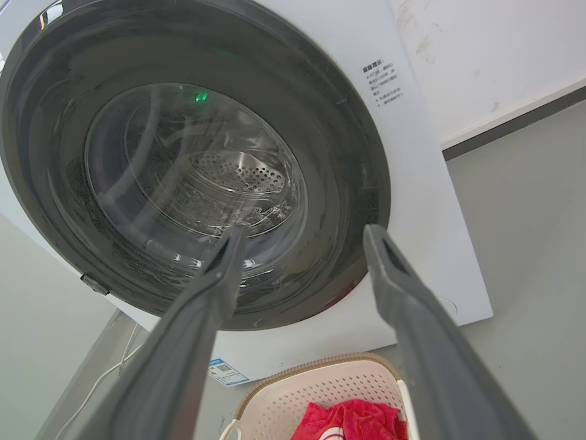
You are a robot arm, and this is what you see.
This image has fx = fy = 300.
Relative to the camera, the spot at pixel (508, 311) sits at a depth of 0.558 m.
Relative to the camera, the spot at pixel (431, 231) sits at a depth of 0.430 m.
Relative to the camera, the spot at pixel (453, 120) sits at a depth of 0.938 m.
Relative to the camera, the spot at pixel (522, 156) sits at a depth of 0.836 m.
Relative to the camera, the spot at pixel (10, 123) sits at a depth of 0.351 m.
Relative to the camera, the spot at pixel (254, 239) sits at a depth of 0.507 m.
